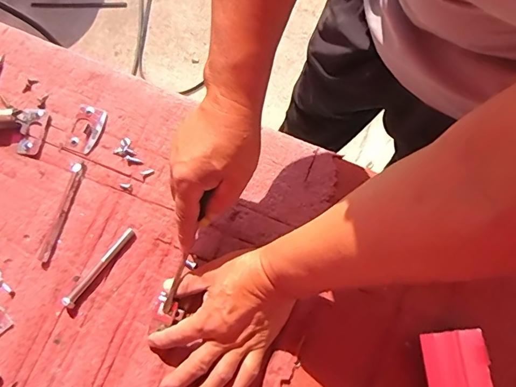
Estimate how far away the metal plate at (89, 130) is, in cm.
48.6
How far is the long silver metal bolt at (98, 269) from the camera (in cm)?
44.5
